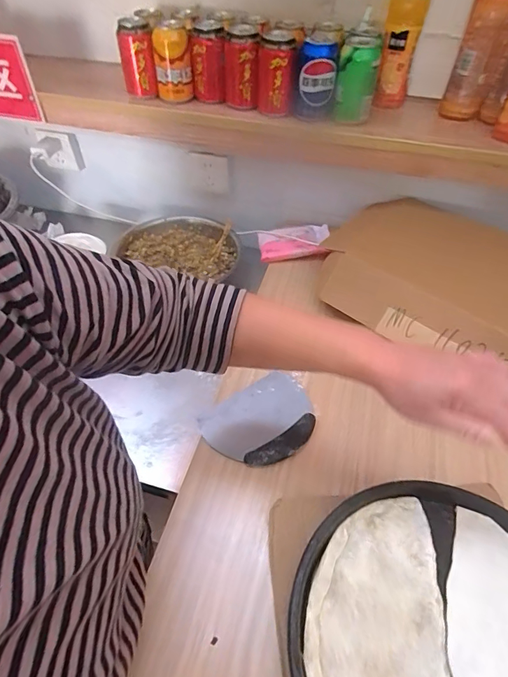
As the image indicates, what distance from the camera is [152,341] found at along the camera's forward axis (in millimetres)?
365

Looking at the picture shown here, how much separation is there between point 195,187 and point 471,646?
2.894 feet

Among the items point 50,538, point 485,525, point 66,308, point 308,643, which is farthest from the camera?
point 485,525

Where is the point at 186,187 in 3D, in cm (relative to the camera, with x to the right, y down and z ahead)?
(-15.2, -34.0, 92.7)

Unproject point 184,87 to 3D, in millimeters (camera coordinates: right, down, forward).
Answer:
(-123, -445, 728)

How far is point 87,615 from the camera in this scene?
0.27 metres

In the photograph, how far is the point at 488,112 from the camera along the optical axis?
0.72 metres

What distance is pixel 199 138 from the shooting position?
2.524ft

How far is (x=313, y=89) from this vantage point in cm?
66.9

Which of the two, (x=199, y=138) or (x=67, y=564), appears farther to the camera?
(x=199, y=138)

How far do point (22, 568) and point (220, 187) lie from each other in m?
0.79

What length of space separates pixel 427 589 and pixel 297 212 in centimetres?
70.9

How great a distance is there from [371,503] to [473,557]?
10.7 centimetres

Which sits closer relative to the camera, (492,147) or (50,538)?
(50,538)

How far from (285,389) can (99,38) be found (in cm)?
99.2

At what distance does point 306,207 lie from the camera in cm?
86.2

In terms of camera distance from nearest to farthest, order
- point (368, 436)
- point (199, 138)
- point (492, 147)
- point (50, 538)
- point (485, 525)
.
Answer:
point (50, 538)
point (485, 525)
point (368, 436)
point (492, 147)
point (199, 138)

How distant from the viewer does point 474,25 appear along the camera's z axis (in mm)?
646

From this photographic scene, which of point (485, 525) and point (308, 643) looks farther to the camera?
point (485, 525)

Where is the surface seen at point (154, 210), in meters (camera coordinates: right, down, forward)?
(-0.241, -0.310, 0.993)

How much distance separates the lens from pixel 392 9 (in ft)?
2.27

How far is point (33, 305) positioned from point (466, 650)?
452mm

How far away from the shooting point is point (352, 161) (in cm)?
72.6
